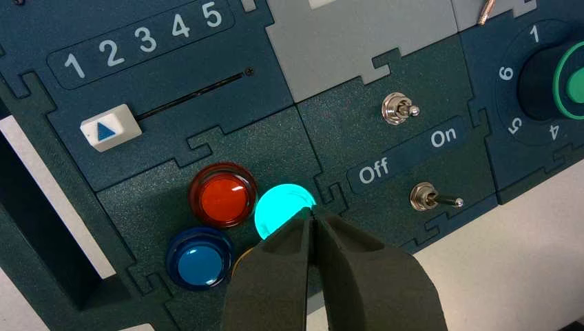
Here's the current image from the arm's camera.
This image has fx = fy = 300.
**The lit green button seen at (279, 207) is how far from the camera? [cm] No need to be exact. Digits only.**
15

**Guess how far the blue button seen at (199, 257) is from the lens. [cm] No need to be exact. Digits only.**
14

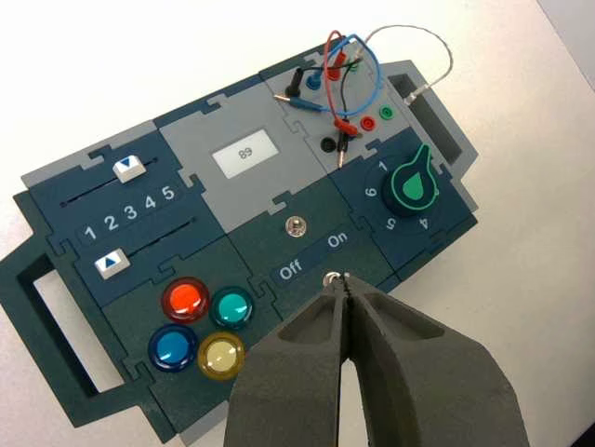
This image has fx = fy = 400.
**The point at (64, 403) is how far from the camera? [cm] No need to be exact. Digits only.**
26

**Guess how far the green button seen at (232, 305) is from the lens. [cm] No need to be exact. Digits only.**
29

